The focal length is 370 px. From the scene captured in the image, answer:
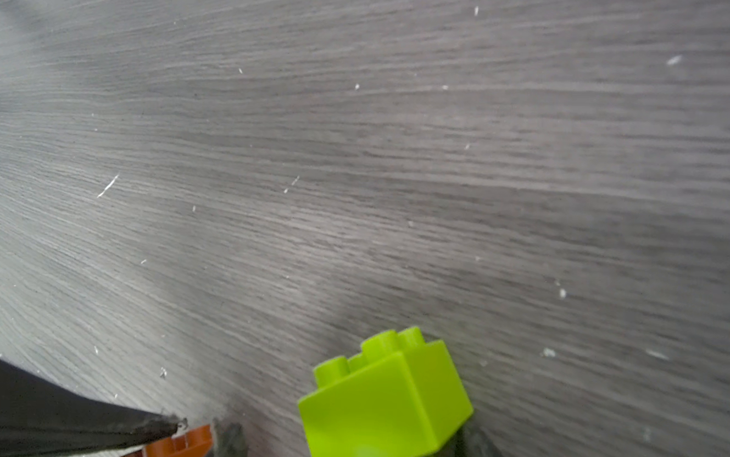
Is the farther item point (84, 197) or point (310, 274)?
point (84, 197)

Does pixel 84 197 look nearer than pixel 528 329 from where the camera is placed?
No

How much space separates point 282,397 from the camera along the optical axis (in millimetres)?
134

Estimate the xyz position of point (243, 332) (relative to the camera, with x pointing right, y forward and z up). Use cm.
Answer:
(-4.8, 14.8, -3.9)

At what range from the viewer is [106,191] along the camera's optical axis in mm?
222

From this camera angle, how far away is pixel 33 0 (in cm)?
34.8

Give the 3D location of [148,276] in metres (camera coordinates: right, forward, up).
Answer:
(-0.110, 0.187, -0.023)

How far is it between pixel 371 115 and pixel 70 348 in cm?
22.4

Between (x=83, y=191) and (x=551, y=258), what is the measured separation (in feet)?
0.893

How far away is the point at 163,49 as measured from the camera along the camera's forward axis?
211mm

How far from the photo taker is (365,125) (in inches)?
5.13

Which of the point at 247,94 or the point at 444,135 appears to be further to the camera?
the point at 247,94

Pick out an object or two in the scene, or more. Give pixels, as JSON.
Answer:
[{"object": "lime green bricks", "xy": [383, 413]}]

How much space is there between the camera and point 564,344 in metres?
0.091

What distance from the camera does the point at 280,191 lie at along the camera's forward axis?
147 millimetres

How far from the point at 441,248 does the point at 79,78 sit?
0.295 meters

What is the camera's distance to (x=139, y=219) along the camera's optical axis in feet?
0.651
